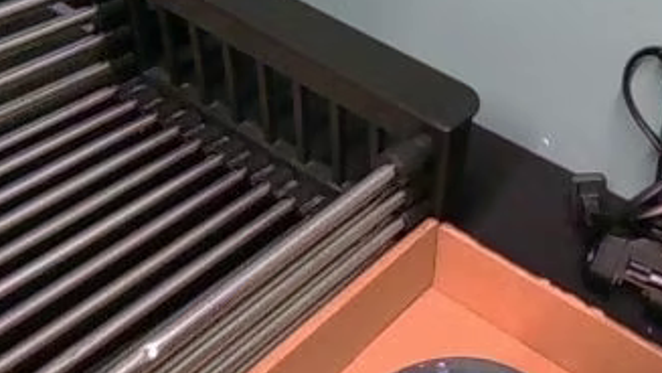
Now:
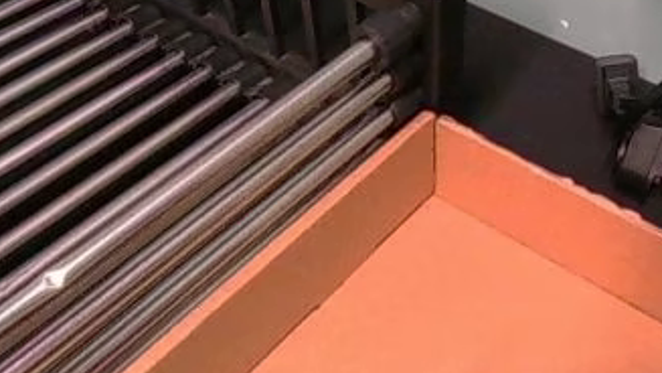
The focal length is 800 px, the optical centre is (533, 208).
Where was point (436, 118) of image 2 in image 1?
[438, 225]
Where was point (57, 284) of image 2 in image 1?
[152, 355]
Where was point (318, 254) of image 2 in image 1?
[338, 335]
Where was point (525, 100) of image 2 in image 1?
[510, 206]
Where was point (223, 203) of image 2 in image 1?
[272, 293]
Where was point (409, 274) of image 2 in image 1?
[410, 354]
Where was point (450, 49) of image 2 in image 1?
[454, 170]
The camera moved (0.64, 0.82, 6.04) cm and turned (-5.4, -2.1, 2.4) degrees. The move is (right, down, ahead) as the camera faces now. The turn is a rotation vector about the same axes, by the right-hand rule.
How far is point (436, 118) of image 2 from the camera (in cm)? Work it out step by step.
In image 1: (438, 225)
Lens distortion: small
Corrected for the turn = (438, 225) rotated by (5.4, 2.1, -2.4) degrees = (467, 153)
Shift in y = 153 - 118 = 35 px
Pixels from centre = 153 - 208 = -55 px
Depth = (focal length · move down - pixels from centre · move ahead) / shift = (800 · 0.82 - (-55) · 6.04) / 35 = (656 - (-332.2)) / 35 = 988.2 / 35 = 28.2 cm
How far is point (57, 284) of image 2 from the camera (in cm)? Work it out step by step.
In image 1: (152, 355)
Lens distortion: small
Corrected for the turn = (152, 355) rotated by (5.4, 2.1, -2.4) degrees = (197, 291)
Shift in x = 197 - 57 = 140 px
Pixels from centre = 197 - 533 = -336 px
Depth = (focal length · move right - pixels from centre · move ahead) / shift = (800 · 0.64 - (-336) · 6.04) / 140 = (512 - (-2029.44)) / 140 = 2541.44 / 140 = 18.2 cm
